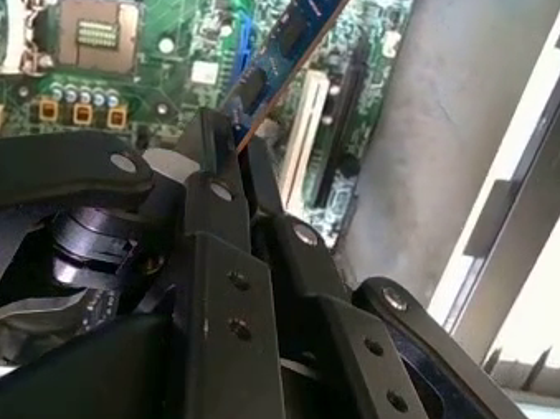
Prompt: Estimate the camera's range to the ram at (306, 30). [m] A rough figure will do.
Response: 0.15

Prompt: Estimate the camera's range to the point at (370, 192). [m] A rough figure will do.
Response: 0.38

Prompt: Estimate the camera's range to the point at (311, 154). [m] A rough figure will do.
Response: 0.38

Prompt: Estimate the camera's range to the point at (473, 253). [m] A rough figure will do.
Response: 0.24

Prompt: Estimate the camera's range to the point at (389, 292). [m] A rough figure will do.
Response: 0.12

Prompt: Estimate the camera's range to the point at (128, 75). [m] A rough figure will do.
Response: 0.33

